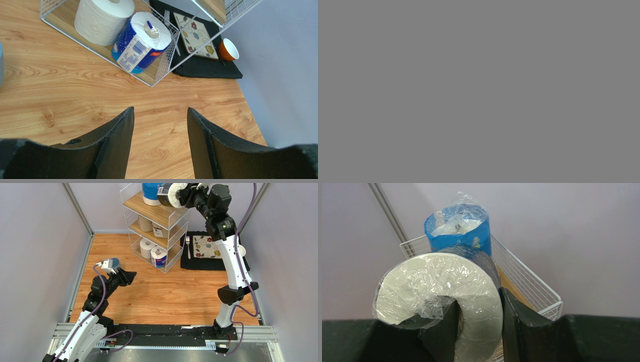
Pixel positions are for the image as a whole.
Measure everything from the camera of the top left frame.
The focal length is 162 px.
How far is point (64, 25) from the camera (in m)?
0.36
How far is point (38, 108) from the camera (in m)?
0.28
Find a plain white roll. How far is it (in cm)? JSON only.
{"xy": [100, 19], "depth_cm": 33.2}
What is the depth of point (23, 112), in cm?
26.9
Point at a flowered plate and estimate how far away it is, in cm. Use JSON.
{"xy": [195, 35], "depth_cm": 71.1}
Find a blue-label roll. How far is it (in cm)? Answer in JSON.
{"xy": [143, 41], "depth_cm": 33.1}
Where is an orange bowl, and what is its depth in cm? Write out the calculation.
Position in the image: (228, 49)
Edges: (222, 40), (232, 60)
Span in pixels = √((232 − 222)² + (60 − 40)²) = 22 px
Actual span ≈ 10.5 cm
Depth = focal length × actual span / span in pixels = 162 × 10.5 / 22 = 77.3 cm
